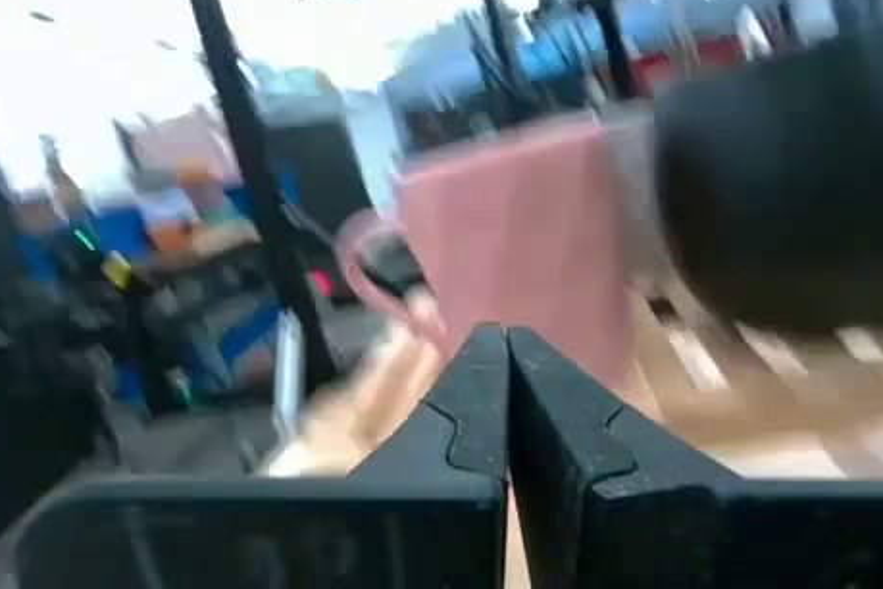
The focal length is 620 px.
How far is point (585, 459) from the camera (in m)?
0.061
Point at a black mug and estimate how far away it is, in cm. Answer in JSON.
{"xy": [812, 162], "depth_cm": 21.2}
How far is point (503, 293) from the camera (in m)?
0.242
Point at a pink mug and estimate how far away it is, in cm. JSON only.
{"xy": [508, 224], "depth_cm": 23.3}
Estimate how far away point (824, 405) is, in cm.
20.6
